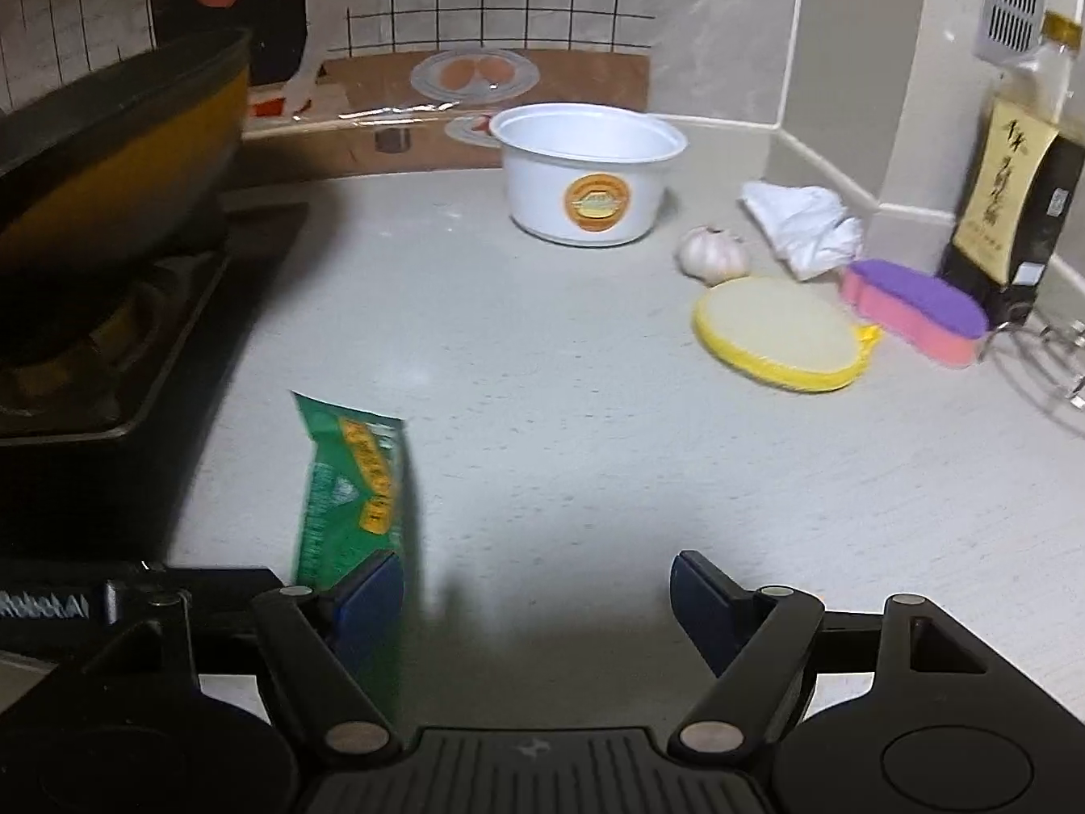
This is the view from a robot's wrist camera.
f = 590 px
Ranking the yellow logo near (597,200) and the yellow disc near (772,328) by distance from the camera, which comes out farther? yellow logo
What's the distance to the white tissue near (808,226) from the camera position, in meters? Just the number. 0.397
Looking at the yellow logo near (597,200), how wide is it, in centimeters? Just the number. 4.5
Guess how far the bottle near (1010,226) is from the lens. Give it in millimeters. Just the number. 315
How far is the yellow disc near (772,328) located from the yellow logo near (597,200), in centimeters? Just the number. 14.7
